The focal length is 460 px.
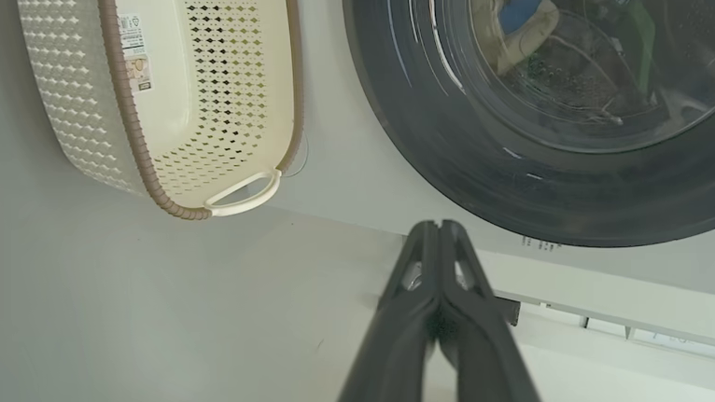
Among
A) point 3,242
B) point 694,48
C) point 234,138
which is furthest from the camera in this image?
point 234,138

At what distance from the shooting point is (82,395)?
1.744 feet

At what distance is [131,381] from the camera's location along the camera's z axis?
591mm

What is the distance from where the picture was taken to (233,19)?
1.674 feet

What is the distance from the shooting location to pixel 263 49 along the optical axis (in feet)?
1.706

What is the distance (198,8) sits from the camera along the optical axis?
0.518 m

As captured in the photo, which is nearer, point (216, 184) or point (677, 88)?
point (677, 88)

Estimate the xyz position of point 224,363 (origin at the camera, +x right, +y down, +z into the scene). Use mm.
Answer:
(-198, 248, 755)

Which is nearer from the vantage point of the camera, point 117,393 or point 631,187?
point 631,187

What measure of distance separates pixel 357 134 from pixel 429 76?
11.4 centimetres

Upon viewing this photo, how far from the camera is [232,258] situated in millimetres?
736

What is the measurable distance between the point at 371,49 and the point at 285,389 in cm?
73.8

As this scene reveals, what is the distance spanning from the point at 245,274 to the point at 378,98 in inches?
17.00

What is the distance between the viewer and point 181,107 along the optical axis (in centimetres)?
57.0

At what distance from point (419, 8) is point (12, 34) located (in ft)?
1.164

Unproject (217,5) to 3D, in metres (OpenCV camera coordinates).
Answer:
(-0.150, -0.213, 0.507)

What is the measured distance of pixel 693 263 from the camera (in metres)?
0.418

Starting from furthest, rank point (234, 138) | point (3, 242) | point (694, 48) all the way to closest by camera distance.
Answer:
point (234, 138) > point (3, 242) > point (694, 48)

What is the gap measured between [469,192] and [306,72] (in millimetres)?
229

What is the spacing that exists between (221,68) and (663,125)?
1.572 ft

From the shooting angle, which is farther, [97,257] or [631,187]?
[97,257]

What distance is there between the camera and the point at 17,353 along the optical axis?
0.464 m

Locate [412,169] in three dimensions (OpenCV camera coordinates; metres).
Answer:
(0.063, -0.035, 0.513)
